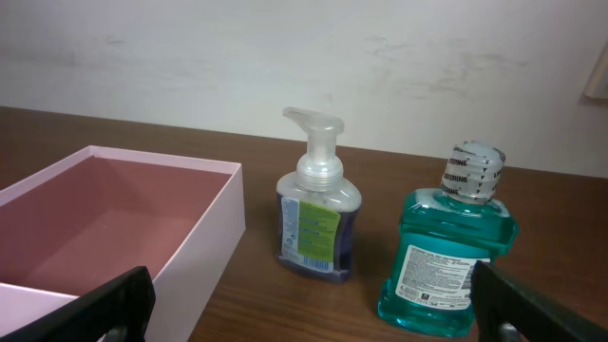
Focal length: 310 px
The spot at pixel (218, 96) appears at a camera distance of 641 mm.
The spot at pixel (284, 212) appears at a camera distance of 293 mm.
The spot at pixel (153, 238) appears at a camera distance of 362 mm.
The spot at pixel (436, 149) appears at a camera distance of 596 mm.
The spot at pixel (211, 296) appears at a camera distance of 293 mm.
